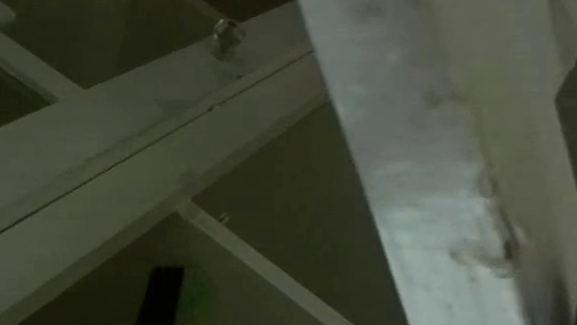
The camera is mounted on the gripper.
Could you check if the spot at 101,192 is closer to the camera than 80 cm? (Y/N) Y
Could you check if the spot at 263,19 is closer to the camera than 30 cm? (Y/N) N
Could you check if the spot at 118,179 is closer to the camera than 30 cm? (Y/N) N
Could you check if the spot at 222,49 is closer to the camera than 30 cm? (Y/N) N
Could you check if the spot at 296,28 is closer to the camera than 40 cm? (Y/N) N
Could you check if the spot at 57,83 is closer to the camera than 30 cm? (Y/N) N
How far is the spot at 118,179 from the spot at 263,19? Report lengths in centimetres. roughly 32.3 cm
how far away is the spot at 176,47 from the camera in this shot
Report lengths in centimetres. The depth is 73.4 cm.
